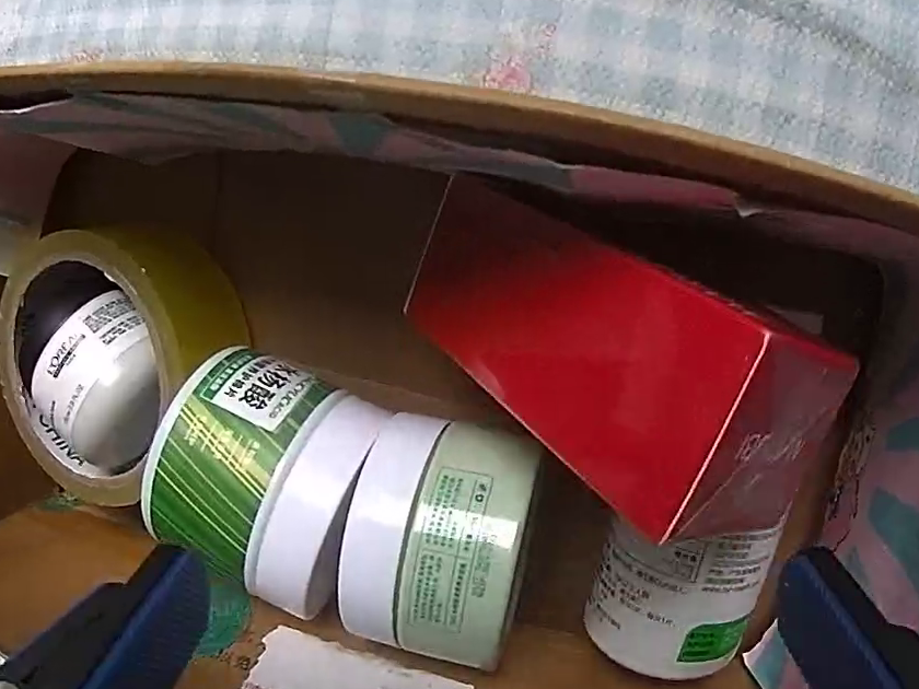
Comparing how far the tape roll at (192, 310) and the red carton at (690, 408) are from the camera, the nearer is the red carton.
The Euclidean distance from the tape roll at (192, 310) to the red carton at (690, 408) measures 14.9 cm.
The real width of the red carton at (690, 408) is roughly 4.3 cm.
